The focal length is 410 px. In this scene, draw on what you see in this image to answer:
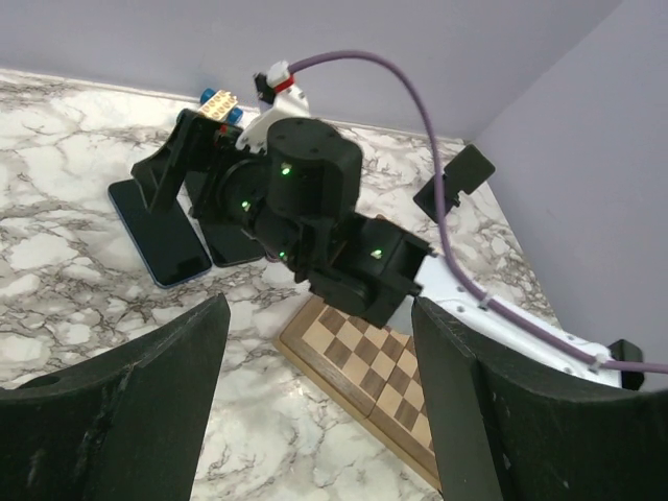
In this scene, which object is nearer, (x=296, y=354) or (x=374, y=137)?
(x=296, y=354)

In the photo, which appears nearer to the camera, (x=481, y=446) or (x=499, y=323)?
(x=481, y=446)

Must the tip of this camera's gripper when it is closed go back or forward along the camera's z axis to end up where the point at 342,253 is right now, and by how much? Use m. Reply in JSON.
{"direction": "forward", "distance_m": 0.181}

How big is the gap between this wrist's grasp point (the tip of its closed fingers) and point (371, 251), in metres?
0.180

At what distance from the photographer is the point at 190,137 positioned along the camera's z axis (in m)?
0.343

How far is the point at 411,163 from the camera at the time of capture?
827 millimetres

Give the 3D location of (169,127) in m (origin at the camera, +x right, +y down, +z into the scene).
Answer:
(-0.238, -0.182, 0.578)

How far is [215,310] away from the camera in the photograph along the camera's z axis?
136 millimetres

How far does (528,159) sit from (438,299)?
713mm

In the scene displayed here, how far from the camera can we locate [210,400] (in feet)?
0.427

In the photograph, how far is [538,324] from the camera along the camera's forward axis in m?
0.314

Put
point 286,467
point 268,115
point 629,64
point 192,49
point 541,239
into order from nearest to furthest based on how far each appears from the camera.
point 268,115 < point 286,467 < point 192,49 < point 629,64 < point 541,239

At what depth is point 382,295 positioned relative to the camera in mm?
321

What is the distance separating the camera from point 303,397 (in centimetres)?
48.6

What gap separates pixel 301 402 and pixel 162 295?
0.664 feet

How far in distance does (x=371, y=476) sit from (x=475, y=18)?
700mm

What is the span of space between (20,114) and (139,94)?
150mm

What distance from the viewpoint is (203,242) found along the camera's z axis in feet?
1.697

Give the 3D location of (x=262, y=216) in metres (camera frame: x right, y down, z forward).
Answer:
(-0.064, -0.034, 0.352)

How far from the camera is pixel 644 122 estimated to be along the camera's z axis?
71.3 centimetres

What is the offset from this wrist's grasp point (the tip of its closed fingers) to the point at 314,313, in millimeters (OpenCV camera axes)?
(-22, 55, 370)

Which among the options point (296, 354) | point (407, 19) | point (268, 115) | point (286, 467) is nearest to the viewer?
point (268, 115)

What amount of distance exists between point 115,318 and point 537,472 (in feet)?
1.481

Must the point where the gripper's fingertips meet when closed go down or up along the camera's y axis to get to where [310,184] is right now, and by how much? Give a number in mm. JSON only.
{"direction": "up", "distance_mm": 70}

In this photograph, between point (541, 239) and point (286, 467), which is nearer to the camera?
point (286, 467)

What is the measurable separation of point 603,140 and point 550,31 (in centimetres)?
22.5

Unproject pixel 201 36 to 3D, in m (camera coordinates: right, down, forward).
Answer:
(-0.183, -0.297, 0.548)
